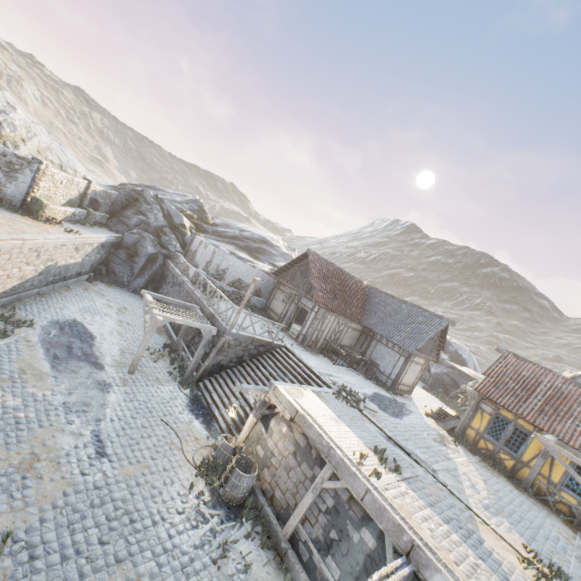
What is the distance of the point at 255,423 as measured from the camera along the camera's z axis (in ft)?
37.0

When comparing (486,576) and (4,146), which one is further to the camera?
(4,146)

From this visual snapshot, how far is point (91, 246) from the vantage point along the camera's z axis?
19.7 metres

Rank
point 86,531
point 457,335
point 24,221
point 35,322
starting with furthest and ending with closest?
1. point 457,335
2. point 24,221
3. point 35,322
4. point 86,531

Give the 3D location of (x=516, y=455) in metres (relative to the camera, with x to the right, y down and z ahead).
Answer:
(11.32, 8.24, 14.52)

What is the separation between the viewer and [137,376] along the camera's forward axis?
43.5 feet

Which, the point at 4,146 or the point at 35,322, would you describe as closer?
the point at 35,322

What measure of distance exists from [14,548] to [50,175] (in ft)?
64.0

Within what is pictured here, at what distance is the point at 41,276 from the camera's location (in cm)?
1548

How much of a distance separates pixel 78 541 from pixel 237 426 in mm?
6549

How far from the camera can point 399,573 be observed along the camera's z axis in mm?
5961

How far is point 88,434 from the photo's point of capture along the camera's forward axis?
9.19m

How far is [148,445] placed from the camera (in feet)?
32.6

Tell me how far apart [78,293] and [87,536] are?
1559 cm

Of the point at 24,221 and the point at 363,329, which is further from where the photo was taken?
the point at 363,329

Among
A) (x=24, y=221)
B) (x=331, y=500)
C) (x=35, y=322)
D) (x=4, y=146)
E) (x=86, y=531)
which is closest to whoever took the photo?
(x=86, y=531)

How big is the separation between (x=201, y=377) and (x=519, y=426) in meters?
16.4

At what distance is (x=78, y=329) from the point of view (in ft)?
47.5

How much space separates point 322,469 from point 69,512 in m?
6.54

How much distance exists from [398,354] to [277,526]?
13886 millimetres

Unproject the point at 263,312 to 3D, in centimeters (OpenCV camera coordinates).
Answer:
(-209, 174, 2267)

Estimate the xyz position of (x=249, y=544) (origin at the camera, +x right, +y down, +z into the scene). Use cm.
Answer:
(-119, 729, 835)

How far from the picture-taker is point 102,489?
7801 mm
